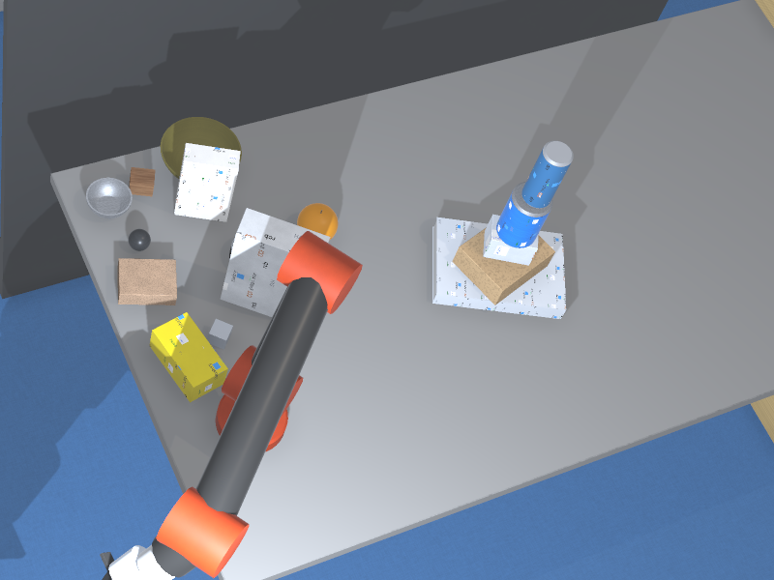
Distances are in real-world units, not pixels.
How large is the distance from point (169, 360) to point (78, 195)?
386mm

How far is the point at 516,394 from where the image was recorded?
2894 mm

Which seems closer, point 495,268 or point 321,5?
point 495,268

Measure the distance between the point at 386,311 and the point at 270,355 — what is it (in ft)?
1.774

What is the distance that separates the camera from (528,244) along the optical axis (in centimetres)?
287.0

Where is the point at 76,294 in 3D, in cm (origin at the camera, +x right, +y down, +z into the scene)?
(-71.2, 1.0, 373.0)

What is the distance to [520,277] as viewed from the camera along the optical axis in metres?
2.918

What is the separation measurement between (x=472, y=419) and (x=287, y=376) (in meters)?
0.539

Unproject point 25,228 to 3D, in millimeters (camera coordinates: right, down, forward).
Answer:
(-773, -131, 3471)

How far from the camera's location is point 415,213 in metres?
3.050

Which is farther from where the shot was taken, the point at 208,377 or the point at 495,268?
the point at 495,268

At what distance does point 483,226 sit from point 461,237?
52mm

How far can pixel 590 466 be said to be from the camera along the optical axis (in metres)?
3.782

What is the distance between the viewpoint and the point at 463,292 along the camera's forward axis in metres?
2.940

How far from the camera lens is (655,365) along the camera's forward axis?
298.7 centimetres

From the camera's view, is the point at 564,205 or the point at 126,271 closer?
the point at 126,271

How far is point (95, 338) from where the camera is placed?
3.682 meters
